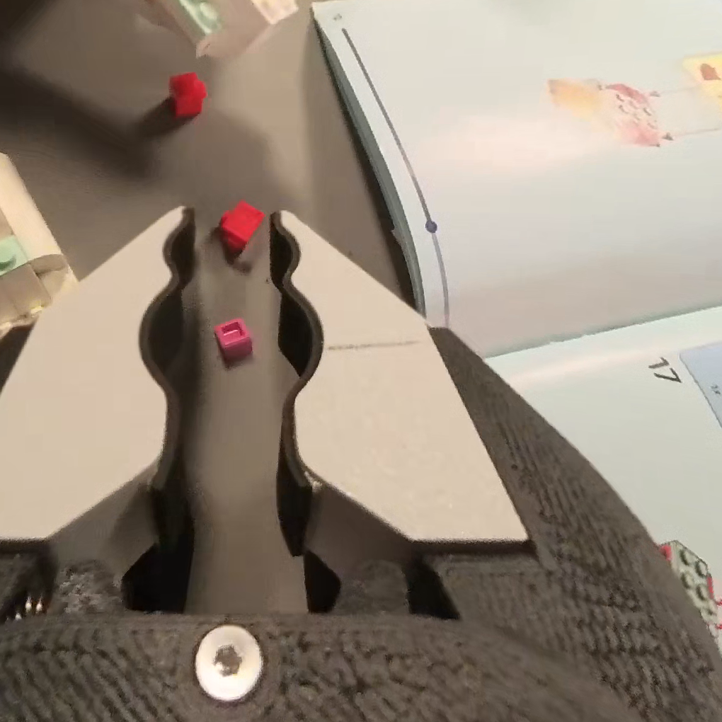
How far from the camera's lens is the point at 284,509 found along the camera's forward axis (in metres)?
0.141

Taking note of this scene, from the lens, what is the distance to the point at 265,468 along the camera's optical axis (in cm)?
14.7

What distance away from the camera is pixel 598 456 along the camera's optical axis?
0.547 ft

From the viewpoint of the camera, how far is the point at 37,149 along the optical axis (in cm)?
13.9

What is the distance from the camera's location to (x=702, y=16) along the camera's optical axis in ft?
0.693

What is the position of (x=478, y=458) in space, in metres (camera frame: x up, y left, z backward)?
(-0.011, -0.013, -0.081)

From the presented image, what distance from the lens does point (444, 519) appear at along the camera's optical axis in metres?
0.073

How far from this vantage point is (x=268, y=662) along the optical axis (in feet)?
0.180

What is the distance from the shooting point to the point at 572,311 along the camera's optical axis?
0.577ft

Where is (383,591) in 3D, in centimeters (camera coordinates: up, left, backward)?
(-2.3, -0.1, -6.5)

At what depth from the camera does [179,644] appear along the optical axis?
54mm

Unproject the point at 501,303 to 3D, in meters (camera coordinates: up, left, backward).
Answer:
(0.017, -0.035, -0.165)
